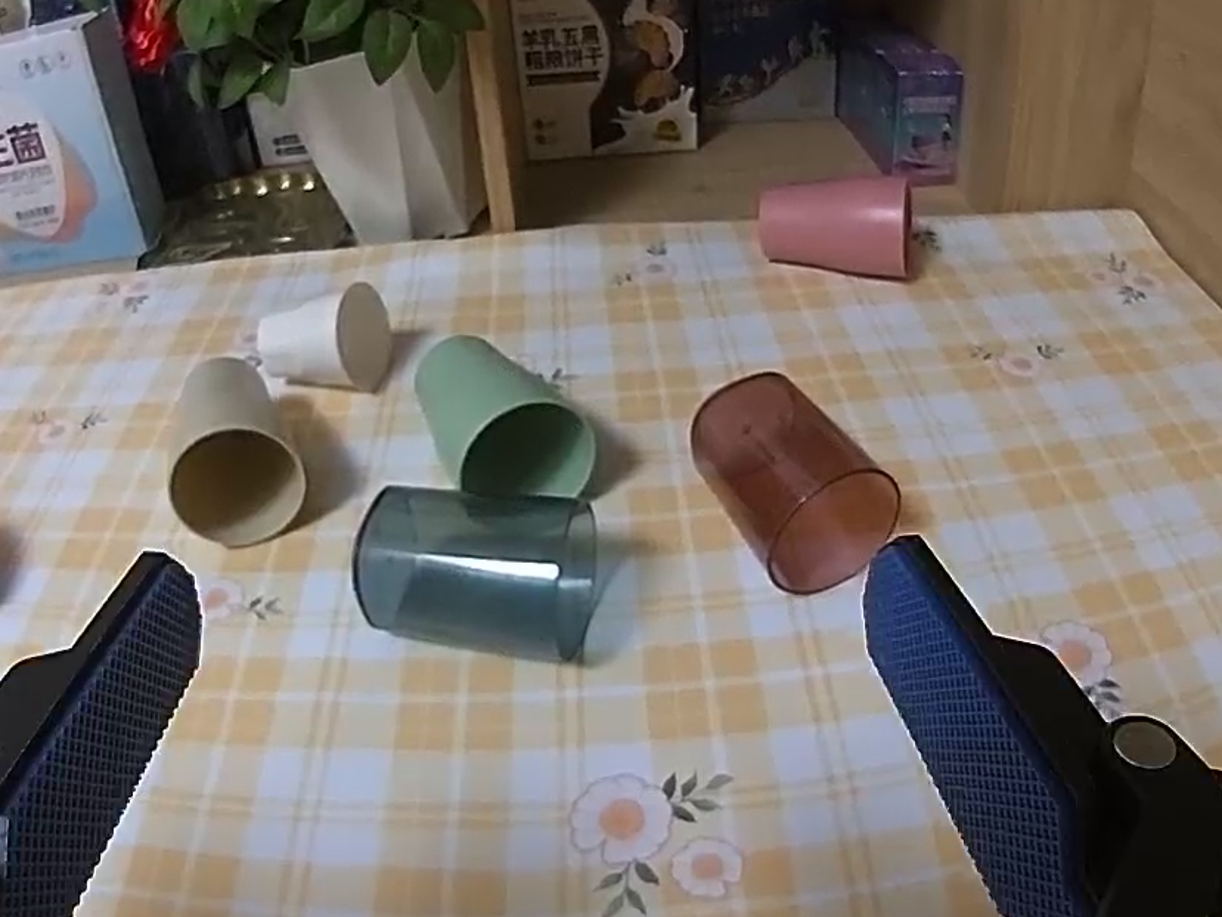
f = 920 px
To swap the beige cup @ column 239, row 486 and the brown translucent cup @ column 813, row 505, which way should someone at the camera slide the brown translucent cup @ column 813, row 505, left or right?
Left
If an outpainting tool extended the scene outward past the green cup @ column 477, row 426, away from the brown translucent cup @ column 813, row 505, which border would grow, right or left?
Left
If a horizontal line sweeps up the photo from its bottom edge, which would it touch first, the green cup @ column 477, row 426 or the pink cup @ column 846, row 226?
The green cup
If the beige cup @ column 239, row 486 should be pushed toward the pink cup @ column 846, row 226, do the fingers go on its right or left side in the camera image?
Left
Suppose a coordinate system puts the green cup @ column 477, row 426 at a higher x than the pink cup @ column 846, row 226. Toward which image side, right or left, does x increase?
Left
